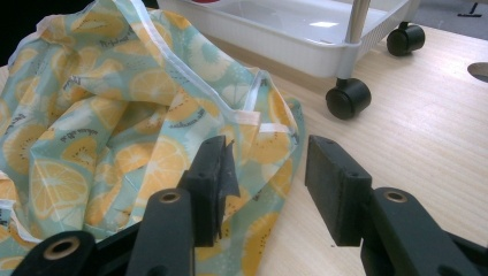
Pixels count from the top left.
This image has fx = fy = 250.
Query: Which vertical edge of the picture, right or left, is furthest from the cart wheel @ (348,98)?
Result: left
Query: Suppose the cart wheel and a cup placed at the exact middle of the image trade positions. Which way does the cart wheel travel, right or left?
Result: left
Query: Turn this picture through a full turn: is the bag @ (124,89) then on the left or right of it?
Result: left
